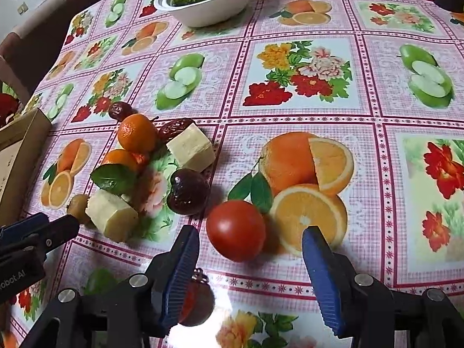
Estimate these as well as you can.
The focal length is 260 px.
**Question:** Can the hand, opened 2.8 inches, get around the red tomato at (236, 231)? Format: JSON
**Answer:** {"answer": true}

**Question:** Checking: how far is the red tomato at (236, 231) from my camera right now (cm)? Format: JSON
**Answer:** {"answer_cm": 13.1}

